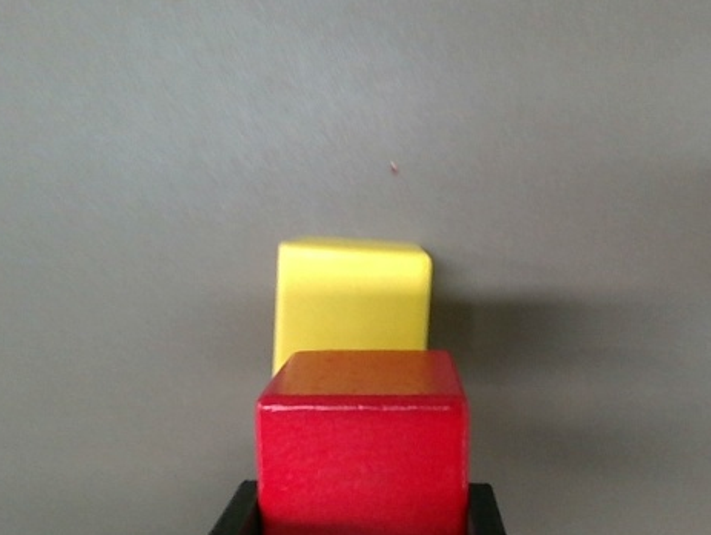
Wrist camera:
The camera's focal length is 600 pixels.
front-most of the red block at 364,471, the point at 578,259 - The red block at 364,471
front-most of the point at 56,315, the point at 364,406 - The point at 364,406
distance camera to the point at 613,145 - 9.0 inches
